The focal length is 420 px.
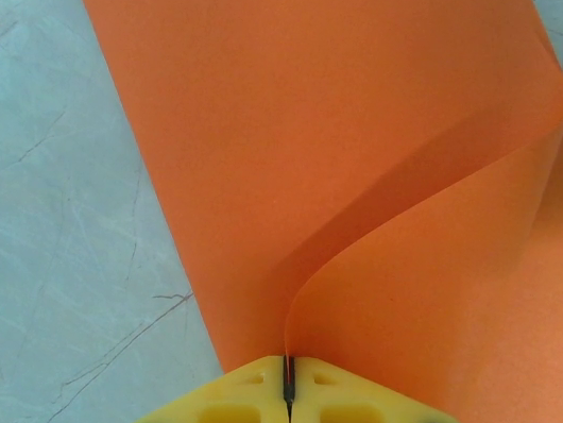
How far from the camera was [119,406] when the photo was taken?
0.324 ft

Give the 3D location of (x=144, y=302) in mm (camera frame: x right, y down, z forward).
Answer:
(-33, 22, 99)

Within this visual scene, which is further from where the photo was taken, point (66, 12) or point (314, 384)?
point (66, 12)

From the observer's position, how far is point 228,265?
9.7cm

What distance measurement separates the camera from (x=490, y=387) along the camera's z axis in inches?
3.52

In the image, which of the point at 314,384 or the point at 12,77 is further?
the point at 12,77

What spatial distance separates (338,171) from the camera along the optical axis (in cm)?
9.5

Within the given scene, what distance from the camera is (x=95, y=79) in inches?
4.08

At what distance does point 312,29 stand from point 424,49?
0.085 ft

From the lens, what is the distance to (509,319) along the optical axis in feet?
0.294

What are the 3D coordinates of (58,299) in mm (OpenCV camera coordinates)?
(-55, 22, 102)

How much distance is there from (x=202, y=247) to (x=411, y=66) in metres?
0.063

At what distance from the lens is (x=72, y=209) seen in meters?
0.102

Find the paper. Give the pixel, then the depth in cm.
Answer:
(325,127), 9.6 cm

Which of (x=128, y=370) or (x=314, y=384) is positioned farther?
(x=128, y=370)

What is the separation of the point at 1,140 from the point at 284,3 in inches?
3.06

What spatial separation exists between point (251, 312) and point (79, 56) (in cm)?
7.6

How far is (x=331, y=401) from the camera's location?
70 mm
